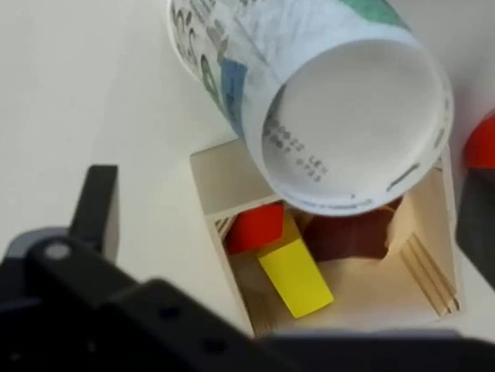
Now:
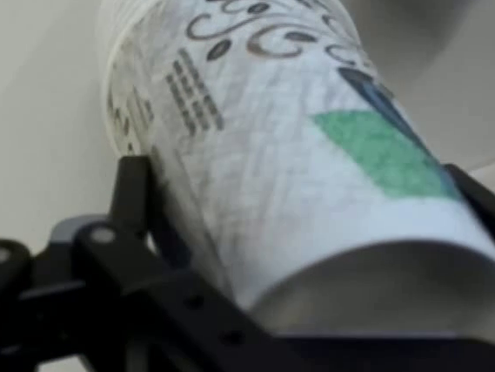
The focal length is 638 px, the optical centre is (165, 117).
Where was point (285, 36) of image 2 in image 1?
moved
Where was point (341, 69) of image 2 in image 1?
moved
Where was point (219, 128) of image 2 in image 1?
moved
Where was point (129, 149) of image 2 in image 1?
moved
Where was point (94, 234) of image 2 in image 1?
on the gripper
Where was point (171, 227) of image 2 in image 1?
moved
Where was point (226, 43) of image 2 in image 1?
moved
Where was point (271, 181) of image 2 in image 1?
moved
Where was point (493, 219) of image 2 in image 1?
on the gripper
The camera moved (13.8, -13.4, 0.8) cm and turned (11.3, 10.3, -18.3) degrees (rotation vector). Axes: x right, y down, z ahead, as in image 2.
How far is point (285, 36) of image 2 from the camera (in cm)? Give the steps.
Match in image 1: it moved, so can't triangulate
Depth by eye: about 15.3 cm
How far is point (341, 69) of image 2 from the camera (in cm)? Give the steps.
Match in image 1: it moved, so can't triangulate
Depth by eye: about 14.3 cm
